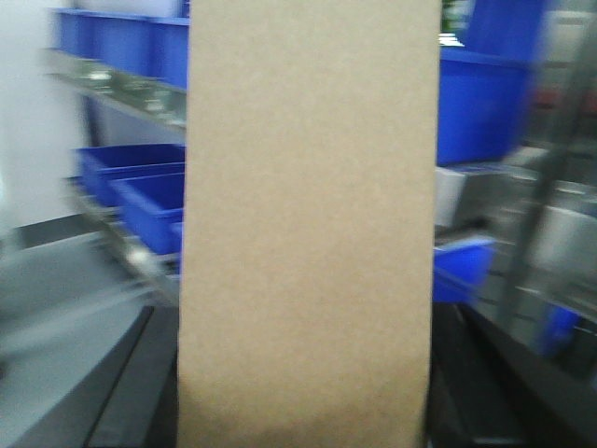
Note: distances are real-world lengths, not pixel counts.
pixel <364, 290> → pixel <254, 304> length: 2 cm.
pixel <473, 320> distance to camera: 10 cm.
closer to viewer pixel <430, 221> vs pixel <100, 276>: Pixel <430, 221>.
